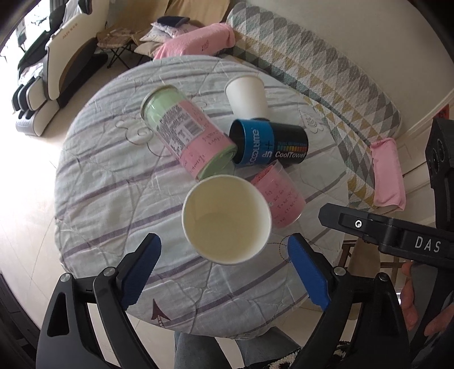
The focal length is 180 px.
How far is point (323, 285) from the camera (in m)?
0.064
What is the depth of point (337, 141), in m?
0.908
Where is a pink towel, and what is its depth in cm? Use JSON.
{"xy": [207, 40], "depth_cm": 72.2}
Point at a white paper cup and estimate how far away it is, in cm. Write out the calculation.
Location: (226, 215)
Endpoints: (197, 184), (255, 254)
Span in pixels = sqrt((255 - 197)^2 + (254 - 184)^2) = 91 px
Actual span ≈ 7.3 cm
Distance from the camera = focal length * actual span / span in pixels = 180 * 7.3 / 91 = 14.4 cm
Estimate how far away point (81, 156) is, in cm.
19.8
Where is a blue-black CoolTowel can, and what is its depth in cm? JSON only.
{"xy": [262, 141], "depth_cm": 21.1}
